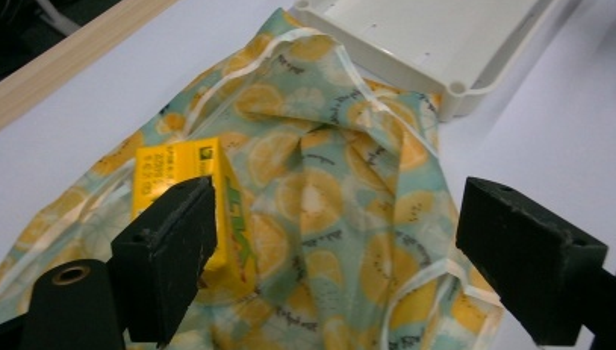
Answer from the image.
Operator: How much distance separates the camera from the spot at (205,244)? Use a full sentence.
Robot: From the lens, the spot at (205,244) is about 8.7 cm away.
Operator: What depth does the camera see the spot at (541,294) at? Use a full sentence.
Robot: The spot at (541,294) is at a depth of 7.0 cm.
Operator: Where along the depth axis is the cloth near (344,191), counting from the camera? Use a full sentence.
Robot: Measured from the camera, the cloth near (344,191) is 21.2 cm away.
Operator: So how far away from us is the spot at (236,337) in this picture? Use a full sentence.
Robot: The range from the camera to the spot at (236,337) is 20.8 cm.
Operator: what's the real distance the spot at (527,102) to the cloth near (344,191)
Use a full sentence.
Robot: Going straight from the spot at (527,102) to the cloth near (344,191) covers 20.5 cm.
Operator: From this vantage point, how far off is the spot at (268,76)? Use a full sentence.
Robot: The spot at (268,76) appears at a camera distance of 26.9 cm.
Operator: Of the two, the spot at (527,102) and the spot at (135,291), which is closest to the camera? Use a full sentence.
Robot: Measured from the camera, the closer of the spot at (527,102) and the spot at (135,291) is the spot at (135,291).
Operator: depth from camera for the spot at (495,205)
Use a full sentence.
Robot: The range from the camera to the spot at (495,205) is 8.2 cm.
